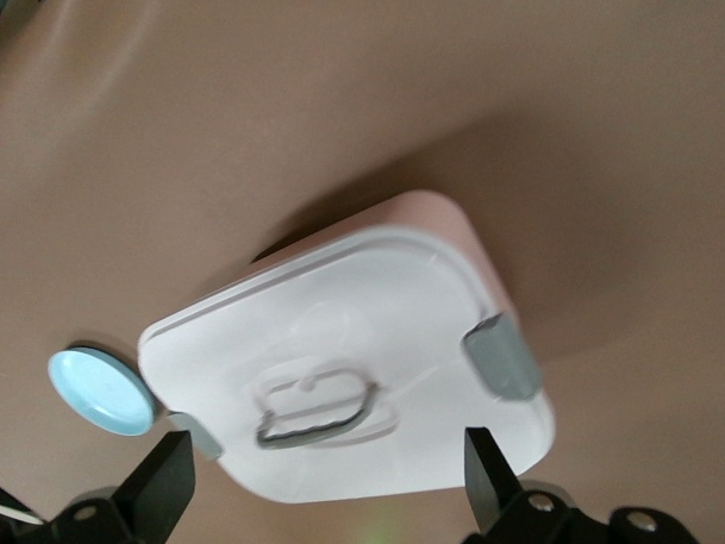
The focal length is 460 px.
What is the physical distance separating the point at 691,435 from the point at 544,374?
6.42 inches

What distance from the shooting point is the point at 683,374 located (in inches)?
17.68

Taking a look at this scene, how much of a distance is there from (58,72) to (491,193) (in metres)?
0.44

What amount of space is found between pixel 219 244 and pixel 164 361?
0.16m

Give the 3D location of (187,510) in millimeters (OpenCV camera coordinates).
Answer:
(-342, 466, 893)

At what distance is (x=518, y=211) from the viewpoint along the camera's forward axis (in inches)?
16.06

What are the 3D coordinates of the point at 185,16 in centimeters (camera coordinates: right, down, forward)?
(-15.4, -22.2, 39.4)

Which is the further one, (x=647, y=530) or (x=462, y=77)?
(x=462, y=77)

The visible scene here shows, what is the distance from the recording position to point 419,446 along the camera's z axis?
0.37 meters

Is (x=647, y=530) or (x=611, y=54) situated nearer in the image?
(x=647, y=530)

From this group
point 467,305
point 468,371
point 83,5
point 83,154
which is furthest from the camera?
point 83,154

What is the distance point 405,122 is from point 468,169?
0.07 meters

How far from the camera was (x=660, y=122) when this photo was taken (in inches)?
13.52

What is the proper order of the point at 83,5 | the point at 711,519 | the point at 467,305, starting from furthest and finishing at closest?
the point at 711,519 → the point at 83,5 → the point at 467,305

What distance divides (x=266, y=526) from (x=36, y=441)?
1.676 ft

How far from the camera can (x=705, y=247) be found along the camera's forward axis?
15.02 inches

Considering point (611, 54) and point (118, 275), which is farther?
point (118, 275)

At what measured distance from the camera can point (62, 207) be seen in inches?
21.86

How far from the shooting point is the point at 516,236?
0.42 m

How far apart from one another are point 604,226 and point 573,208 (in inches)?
1.23

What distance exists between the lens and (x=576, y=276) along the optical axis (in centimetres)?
42.6

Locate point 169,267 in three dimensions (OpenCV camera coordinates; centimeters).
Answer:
(-23.6, -0.6, 56.0)

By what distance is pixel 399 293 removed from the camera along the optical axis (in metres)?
0.30
